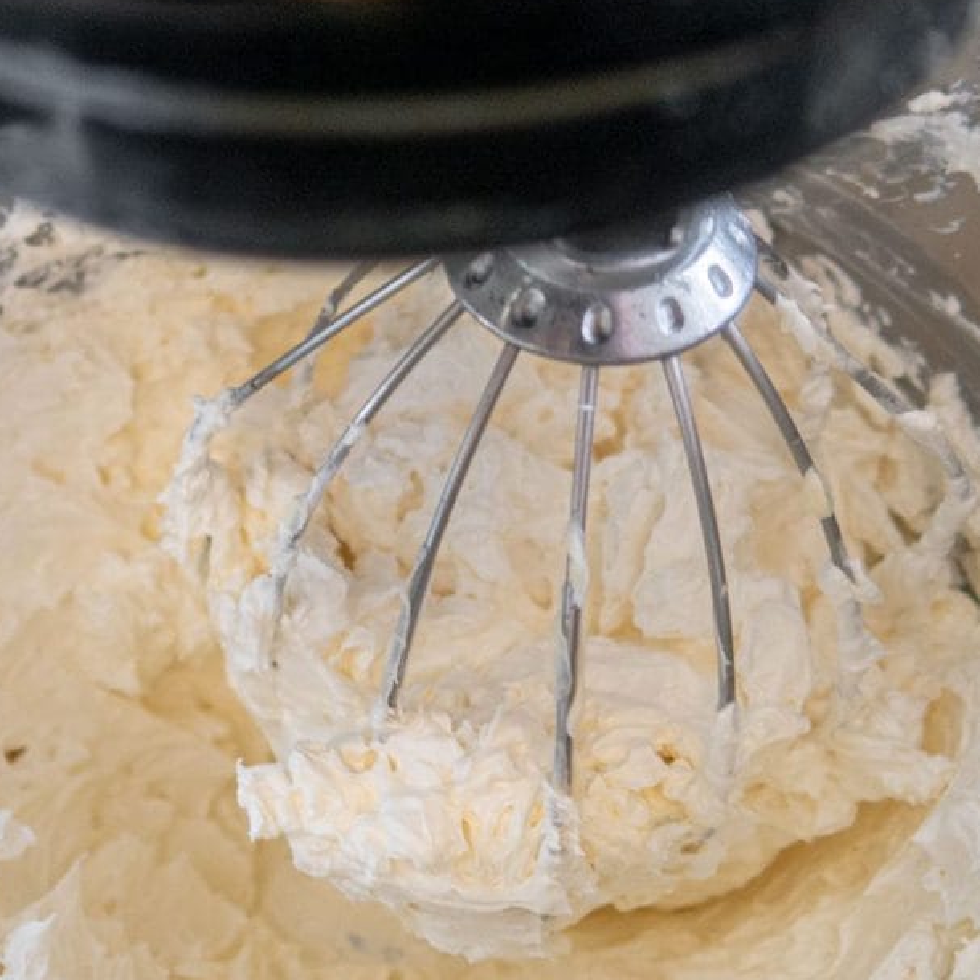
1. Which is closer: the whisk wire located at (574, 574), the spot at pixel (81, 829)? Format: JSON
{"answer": "whisk wire located at (574, 574)"}
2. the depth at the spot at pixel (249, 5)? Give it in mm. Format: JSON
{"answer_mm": 186}
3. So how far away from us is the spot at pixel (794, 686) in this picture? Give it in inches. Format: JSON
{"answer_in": 13.9}
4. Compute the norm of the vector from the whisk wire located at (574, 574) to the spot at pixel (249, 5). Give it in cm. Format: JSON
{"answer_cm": 14.8}
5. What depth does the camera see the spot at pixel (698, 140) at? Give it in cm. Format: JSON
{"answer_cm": 20.0}
